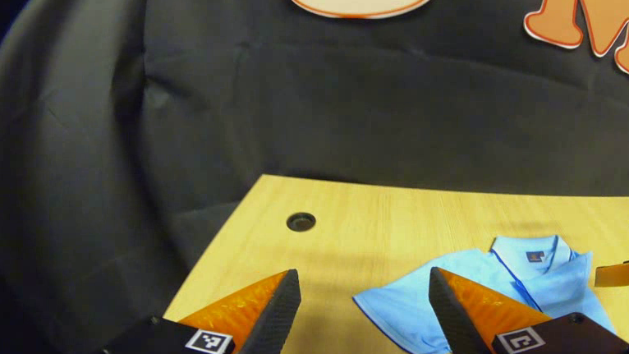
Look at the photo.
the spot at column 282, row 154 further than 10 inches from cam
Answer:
yes
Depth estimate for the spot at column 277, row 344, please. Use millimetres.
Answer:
Somewhere near 103 millimetres.
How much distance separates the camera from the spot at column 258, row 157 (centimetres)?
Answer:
Roughly 60.8 centimetres from the viewpoint.
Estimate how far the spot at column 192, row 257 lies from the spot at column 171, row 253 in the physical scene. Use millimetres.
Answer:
Roughly 66 millimetres.
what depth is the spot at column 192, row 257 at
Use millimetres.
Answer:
About 647 millimetres.
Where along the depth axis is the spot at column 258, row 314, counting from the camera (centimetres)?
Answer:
The depth is 10.4 centimetres.
